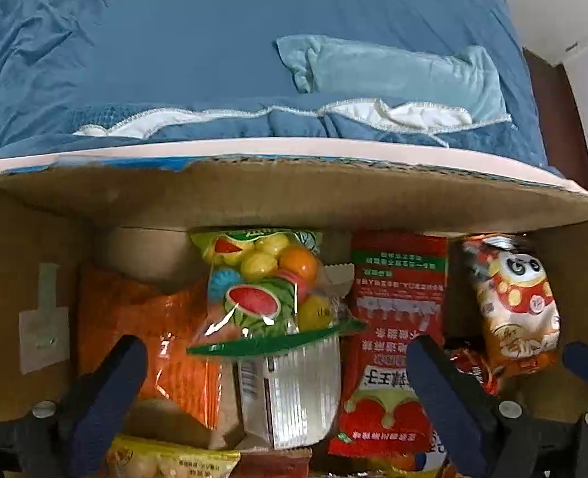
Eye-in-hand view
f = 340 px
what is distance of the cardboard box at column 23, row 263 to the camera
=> 11 centimetres
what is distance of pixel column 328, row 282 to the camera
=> 19 centimetres
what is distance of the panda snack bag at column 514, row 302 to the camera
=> 18 centimetres
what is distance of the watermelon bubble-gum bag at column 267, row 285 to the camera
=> 14 centimetres
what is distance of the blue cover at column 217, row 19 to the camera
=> 58 centimetres
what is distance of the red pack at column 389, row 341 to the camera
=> 18 centimetres
